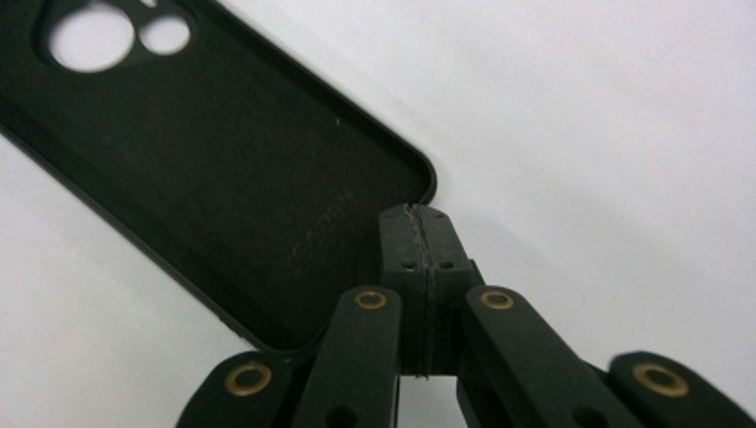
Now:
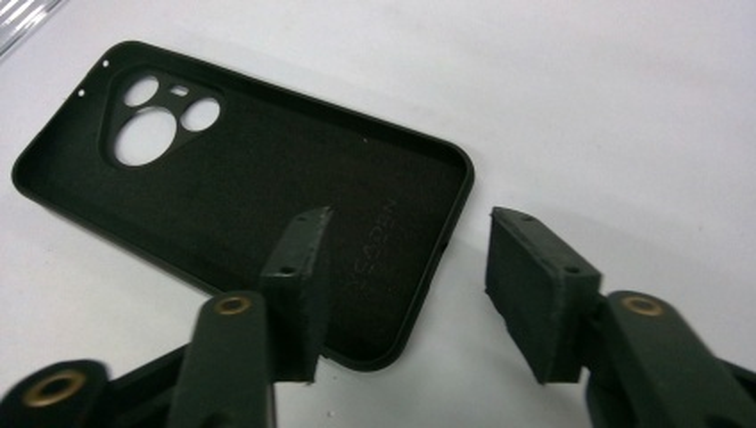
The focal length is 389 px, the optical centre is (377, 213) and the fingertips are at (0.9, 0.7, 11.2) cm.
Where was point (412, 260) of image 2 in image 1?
[351, 259]
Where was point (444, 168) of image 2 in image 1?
[408, 174]
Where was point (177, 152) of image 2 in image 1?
[128, 70]
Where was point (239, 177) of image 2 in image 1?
[193, 120]
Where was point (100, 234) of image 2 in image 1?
[11, 138]
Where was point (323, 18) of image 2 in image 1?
out of view
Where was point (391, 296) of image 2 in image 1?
[322, 289]
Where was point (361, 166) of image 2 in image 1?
[326, 148]
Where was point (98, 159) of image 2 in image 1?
[27, 48]
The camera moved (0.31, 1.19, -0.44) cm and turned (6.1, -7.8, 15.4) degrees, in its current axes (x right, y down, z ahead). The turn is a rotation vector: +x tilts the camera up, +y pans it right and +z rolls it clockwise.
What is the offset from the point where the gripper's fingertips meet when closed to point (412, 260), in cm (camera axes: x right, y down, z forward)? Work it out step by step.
Match in image 1: (351, 259)
Lens distortion: small
Without the rotation = (351, 259) rotated by (-6.1, 7.8, -15.4) degrees = (423, 300)
Parallax in y = 300 - 260 = 40 px
Pixels from centre = 300 - 213 = 87 px
Depth = (focal length * move down - pixels from centre * move ahead) / parallax = (389 * 1.19 - 87 * (-0.44)) / 40 = (462.91 - (-38.28)) / 40 = 501.19 / 40 = 12.5 cm
Right of the camera = (x - centre x) * depth / focal length = (412 - 377) * 12.5 / 389 = 1.1 cm
Down from the camera = (y - centre y) * depth / focal length = (260 - 213) * 12.5 / 389 = 1.5 cm
From the fingertips = (right, down, depth) - fingertips = (1.1, 1.5, 12.5) - (0.9, 0.7, 11.2) = (0.2, 0.8, 1.3) cm
Between the fingers? maybe
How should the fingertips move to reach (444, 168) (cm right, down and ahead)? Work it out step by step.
Match in image 1: (408, 174)
Lens distortion: small
Without the rotation = (408, 174) rotated by (-6.1, 7.8, -15.4) degrees = (455, 201)
Parallax in y = 201 - 168 = 33 px
Pixels from centre = 201 - 213 = -12 px
Depth = (focal length * move down - pixels from centre * move ahead) / parallax = (389 * 1.19 - (-12) * (-0.44)) / 33 = (462.91 - 5.28) / 33 = 457.63 / 33 = 13.9 cm
Right of the camera = (x - centre x) * depth / focal length = (444 - 377) * 13.9 / 389 = 2.4 cm
Down from the camera = (y - centre y) * depth / focal length = (168 - 213) * 13.9 / 389 = -1.6 cm
From the fingertips = (right, down, depth) - fingertips = (2.4, -1.6, 13.9) - (0.9, 0.7, 11.2) = (1.5, -2.3, 2.7) cm
Between the fingers? no
